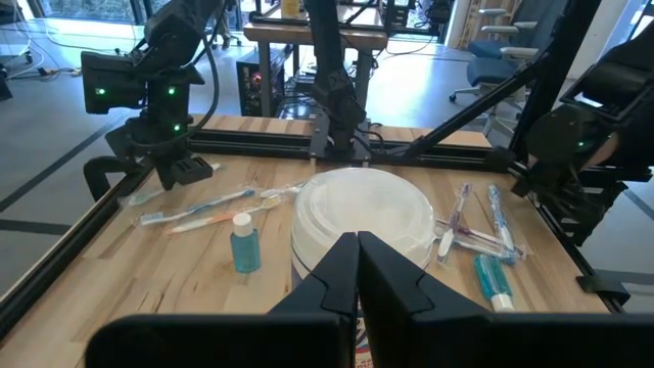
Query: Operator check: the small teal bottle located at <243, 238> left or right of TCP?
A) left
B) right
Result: A)
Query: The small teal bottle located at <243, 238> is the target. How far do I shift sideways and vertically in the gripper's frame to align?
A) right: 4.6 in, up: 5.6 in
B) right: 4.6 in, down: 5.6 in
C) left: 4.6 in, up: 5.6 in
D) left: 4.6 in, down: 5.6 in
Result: D)
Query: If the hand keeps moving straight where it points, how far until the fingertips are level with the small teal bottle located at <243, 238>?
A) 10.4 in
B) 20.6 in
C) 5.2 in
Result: A)
